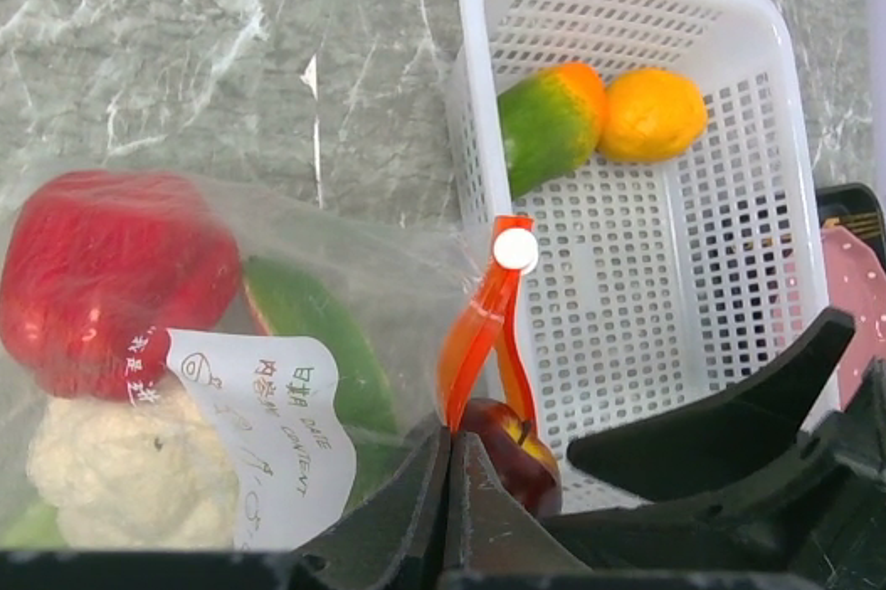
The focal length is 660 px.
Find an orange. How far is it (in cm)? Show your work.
Position in the image: (653, 111)
Opposite edges: (648, 162), (662, 69)
Span in the image = √((662 - 648)² + (162 - 69)²) = 94 px
Real span ≈ 6.2 cm
Depth = focal length × real span / span in the image = 660 × 6.2 / 94 = 43.5 cm
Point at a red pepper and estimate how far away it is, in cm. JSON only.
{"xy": [116, 281], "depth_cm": 25.4}
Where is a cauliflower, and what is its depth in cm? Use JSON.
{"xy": [123, 466], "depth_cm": 27.2}
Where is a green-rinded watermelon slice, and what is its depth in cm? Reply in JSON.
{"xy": [342, 326], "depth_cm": 29.0}
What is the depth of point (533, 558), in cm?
7.8
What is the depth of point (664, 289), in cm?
52.4
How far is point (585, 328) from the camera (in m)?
0.48
